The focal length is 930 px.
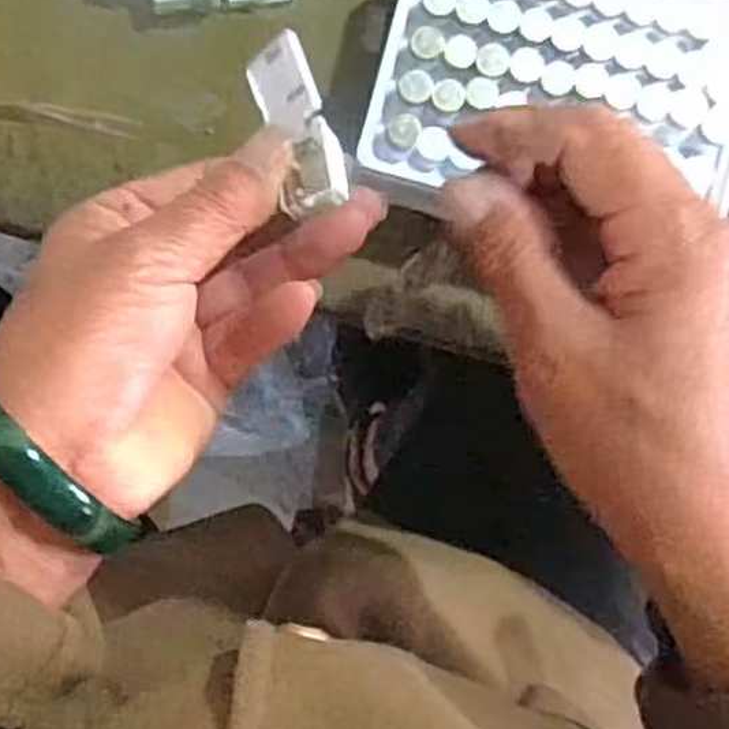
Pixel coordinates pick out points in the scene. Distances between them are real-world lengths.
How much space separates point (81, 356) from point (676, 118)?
22.5 centimetres

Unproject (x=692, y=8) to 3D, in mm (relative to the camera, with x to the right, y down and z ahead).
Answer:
(114, -124, 346)

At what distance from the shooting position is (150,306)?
9.74 inches

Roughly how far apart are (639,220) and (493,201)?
0.041 meters

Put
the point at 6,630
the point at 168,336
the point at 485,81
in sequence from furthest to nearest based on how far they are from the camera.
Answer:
the point at 485,81 → the point at 168,336 → the point at 6,630

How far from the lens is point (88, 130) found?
34.9 cm

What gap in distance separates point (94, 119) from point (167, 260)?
128 millimetres

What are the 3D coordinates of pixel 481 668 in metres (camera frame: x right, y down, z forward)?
(0.048, 0.125, 0.381)

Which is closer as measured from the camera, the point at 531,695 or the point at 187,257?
the point at 187,257

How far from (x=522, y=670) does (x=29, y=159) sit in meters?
0.294

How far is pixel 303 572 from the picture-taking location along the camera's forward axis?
38.5cm

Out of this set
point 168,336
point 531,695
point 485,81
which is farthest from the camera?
point 531,695

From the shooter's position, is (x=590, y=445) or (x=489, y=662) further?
(x=489, y=662)

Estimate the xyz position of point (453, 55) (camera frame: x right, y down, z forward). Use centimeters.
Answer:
(3.0, -10.6, 33.2)

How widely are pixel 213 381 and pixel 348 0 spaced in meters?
0.168

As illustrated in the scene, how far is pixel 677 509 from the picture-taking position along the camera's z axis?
9.79 inches

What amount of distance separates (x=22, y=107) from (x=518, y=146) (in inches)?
7.56

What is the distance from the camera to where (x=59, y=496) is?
233mm

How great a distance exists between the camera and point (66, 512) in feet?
0.769

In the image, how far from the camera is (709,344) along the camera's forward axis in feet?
0.806

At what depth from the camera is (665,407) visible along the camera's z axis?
24.5 centimetres

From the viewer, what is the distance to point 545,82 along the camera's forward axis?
0.335m

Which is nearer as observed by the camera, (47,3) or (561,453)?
(561,453)
